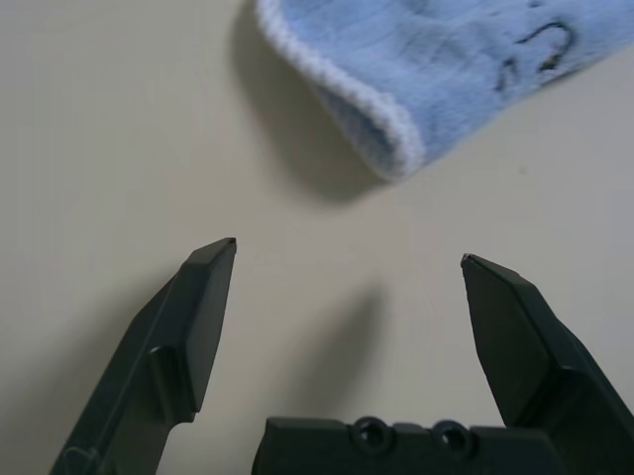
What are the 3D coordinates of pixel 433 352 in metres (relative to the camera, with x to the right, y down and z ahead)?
(0.044, 0.043, 0.148)

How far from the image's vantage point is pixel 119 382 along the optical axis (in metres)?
0.07

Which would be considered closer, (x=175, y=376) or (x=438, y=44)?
(x=175, y=376)

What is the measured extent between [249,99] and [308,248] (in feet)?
0.21

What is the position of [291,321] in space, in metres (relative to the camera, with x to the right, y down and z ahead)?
(-0.010, 0.030, 0.146)

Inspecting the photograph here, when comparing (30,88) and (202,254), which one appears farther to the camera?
(30,88)

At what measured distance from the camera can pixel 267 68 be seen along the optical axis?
156 mm

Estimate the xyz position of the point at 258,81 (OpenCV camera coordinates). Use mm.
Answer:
(-24, -63, 155)

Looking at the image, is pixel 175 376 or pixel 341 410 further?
pixel 341 410

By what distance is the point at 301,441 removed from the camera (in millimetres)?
59

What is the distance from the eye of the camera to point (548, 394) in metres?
0.08

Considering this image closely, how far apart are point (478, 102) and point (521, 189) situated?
4.4 cm

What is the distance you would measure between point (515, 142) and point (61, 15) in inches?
7.40

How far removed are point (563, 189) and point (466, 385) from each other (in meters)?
0.09

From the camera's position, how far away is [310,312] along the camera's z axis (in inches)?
5.80

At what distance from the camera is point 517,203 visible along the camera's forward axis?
6.31 inches

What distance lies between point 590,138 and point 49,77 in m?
0.22

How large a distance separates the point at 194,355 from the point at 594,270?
15.9 cm

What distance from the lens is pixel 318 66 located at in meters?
0.13

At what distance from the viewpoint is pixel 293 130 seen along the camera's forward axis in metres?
0.15

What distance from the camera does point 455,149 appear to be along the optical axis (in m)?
0.16
